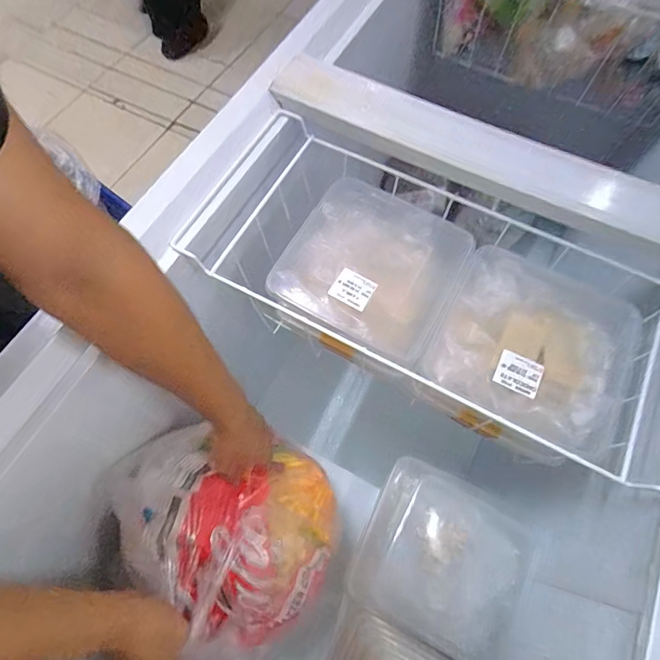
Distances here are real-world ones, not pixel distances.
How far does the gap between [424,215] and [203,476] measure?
43.0cm

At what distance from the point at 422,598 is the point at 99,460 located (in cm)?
42.0

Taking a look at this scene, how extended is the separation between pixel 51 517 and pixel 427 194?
0.561m

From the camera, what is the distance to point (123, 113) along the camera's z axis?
162.4 centimetres

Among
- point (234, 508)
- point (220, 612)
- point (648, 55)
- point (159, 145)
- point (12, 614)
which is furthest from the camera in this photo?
point (159, 145)

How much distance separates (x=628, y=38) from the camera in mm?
655

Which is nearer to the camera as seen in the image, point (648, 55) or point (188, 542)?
point (188, 542)

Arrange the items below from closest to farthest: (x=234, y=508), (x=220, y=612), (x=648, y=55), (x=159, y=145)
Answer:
1. (x=220, y=612)
2. (x=234, y=508)
3. (x=648, y=55)
4. (x=159, y=145)

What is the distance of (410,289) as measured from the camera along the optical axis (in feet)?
1.614

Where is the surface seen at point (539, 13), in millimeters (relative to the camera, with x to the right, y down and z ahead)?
(343, -518, 689)

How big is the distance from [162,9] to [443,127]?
1.638 metres

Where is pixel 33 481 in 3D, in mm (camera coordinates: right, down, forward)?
(-311, 159, 442)

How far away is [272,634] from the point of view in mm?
485

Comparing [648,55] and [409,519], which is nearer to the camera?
[409,519]

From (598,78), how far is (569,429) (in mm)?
670

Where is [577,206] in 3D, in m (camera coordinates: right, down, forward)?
(0.270, -0.134, 0.458)

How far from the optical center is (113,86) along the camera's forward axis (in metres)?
1.657

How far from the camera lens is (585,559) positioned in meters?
0.440

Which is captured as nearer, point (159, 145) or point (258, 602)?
point (258, 602)

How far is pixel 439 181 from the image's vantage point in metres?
0.509

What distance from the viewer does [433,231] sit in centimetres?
52.0

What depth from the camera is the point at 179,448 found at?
20.66 inches

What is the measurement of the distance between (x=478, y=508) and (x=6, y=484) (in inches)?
21.26
